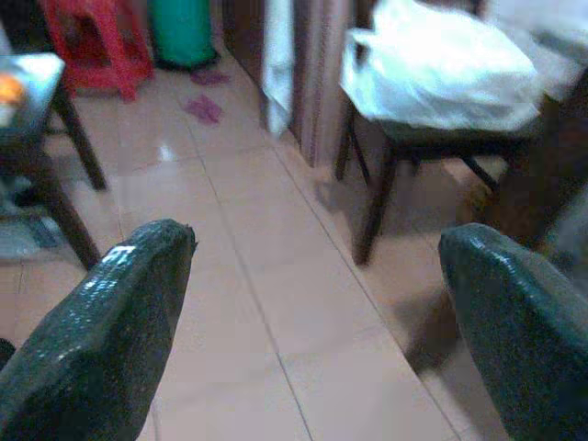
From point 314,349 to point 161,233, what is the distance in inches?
32.85

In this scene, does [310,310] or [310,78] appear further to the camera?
[310,78]

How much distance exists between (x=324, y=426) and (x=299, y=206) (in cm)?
63.1

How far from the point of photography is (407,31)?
0.767 m

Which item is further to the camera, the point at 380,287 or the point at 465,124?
the point at 380,287

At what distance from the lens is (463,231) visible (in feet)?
0.303

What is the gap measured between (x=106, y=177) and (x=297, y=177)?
0.642 m

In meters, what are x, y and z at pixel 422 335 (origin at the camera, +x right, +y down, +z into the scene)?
(0.266, 0.250, 0.775)

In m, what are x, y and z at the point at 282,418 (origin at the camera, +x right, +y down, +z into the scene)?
(-0.025, 0.416, 0.763)

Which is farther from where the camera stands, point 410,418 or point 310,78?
point 310,78

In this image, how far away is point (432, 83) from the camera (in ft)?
2.416

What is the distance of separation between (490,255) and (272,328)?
0.858 m

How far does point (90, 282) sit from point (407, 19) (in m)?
0.919

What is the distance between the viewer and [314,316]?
0.914 meters

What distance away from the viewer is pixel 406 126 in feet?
2.585

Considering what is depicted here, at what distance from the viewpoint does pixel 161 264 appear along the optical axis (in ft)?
0.260

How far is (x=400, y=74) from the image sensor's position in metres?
0.739

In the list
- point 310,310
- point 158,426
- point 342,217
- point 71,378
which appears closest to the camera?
point 71,378

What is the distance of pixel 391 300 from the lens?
0.953 meters

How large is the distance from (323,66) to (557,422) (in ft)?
3.721

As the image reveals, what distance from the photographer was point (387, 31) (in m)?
0.777

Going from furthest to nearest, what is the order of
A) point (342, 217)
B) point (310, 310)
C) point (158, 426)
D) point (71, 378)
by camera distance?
point (342, 217), point (310, 310), point (158, 426), point (71, 378)

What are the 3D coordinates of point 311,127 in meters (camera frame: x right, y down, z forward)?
(0.058, -0.298, 1.258)
